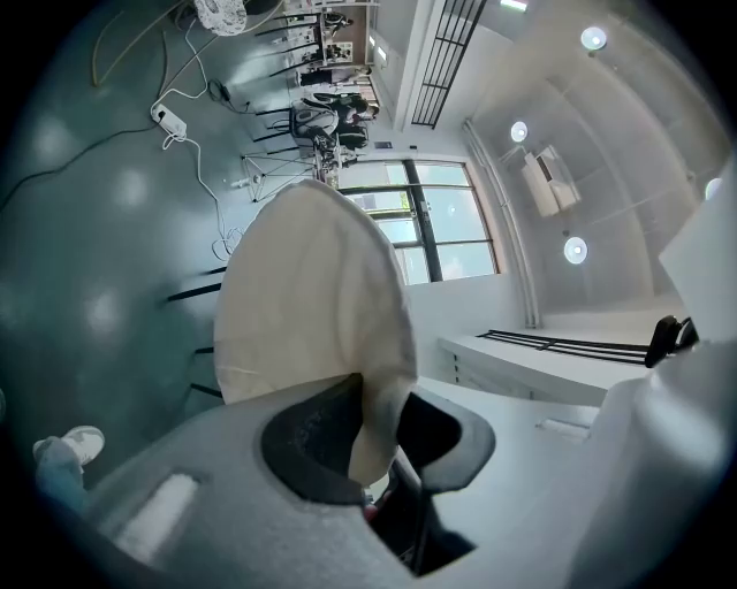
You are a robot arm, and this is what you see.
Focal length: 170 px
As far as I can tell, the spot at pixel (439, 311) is 3.4 meters from the camera.
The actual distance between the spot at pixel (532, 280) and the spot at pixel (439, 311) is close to 2.4 meters.
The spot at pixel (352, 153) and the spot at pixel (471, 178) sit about 3.3 meters from each other.
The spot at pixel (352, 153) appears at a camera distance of 3.4 meters.
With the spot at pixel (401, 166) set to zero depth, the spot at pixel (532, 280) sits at -0.8 meters.
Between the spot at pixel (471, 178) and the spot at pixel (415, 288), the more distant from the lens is the spot at pixel (471, 178).
